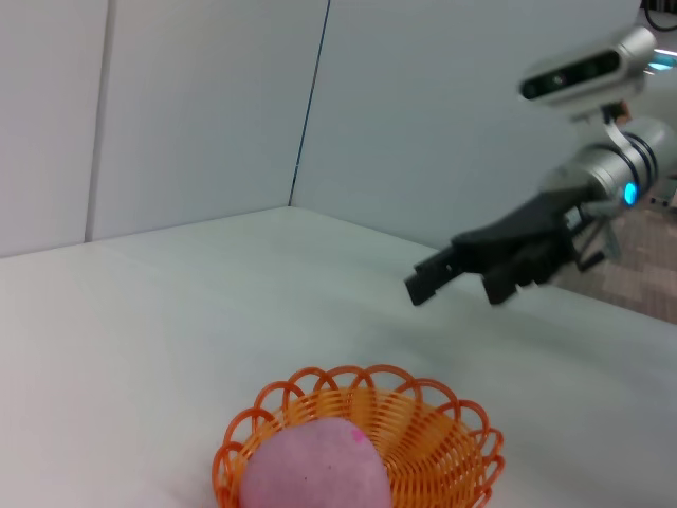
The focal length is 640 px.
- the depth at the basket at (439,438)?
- ~340mm
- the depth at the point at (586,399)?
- ~489mm
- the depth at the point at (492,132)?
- ~773mm
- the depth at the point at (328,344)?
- ~489mm
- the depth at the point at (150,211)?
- ~653mm
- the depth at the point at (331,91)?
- ~832mm
